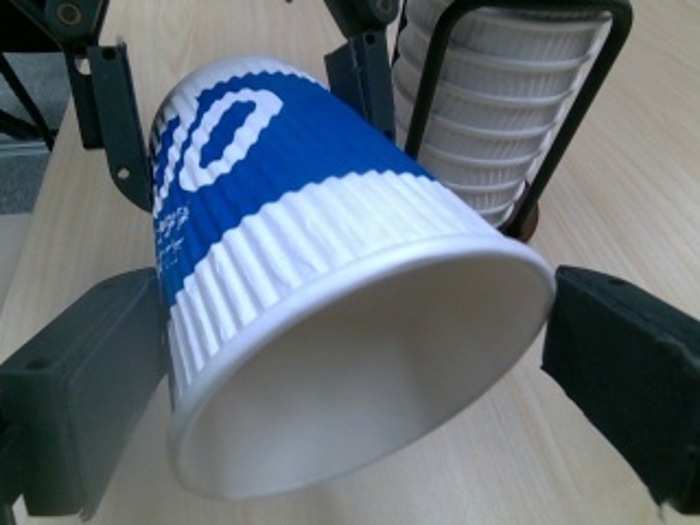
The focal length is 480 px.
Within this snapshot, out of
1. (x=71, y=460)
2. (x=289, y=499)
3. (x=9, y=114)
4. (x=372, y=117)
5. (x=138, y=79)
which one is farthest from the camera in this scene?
(x=9, y=114)

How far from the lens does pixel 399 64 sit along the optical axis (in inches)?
8.19

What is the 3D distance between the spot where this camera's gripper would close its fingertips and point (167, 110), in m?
0.067

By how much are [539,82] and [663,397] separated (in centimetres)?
14.6

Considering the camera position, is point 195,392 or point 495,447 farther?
point 495,447

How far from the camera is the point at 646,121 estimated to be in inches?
14.23

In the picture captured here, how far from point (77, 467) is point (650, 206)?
32.8 cm

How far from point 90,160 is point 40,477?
10.31 inches

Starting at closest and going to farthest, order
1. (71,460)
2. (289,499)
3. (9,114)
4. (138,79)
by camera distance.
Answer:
(71,460)
(289,499)
(138,79)
(9,114)

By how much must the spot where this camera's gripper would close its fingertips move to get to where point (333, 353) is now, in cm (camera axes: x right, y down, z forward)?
(-0.4, 1.7, 1.1)

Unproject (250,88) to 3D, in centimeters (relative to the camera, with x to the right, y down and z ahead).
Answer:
(-2.4, -4.1, 11.0)

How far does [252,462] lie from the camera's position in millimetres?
103

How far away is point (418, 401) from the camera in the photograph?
0.120 m

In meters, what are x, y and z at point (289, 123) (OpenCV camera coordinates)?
(-0.012, -0.028, 0.095)

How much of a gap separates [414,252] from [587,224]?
0.829 ft

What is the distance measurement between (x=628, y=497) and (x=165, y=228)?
19.5 centimetres

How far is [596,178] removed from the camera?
0.312m

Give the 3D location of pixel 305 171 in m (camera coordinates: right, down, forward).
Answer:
(-0.008, -0.016, 0.081)

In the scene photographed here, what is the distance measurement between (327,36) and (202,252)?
14.93 inches

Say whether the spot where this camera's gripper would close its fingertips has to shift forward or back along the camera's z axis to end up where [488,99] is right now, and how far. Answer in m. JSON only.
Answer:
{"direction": "forward", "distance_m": 0.074}

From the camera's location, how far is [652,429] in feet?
0.241

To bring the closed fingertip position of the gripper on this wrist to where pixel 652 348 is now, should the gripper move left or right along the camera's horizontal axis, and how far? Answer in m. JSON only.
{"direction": "right", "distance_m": 0.044}

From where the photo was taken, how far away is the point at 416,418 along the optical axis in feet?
0.391

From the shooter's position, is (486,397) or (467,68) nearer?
(467,68)

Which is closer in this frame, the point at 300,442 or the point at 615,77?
the point at 300,442

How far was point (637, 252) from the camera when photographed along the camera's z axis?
27.3 centimetres

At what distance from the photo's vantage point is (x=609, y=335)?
8.0 cm
